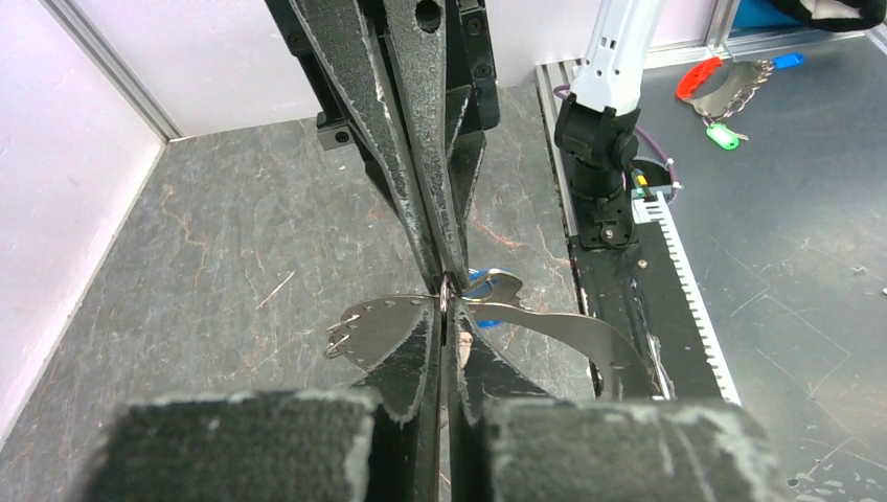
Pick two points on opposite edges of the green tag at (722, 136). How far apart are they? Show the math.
Real span ≈ 4.6 cm
Endpoints: (710, 126), (736, 147)
Span in pixels = √((736 − 710)² + (147 − 126)²) = 33 px
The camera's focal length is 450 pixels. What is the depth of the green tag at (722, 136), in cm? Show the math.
Depth = focal length × real span ÷ span in pixels = 450 × 4.6 ÷ 33 = 62.7 cm
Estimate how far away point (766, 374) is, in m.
0.441
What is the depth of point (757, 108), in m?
0.648
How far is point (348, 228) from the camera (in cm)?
65.1
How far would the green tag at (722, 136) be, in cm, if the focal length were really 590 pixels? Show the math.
Depth = focal length × real span ÷ span in pixels = 590 × 4.6 ÷ 33 = 82.2 cm
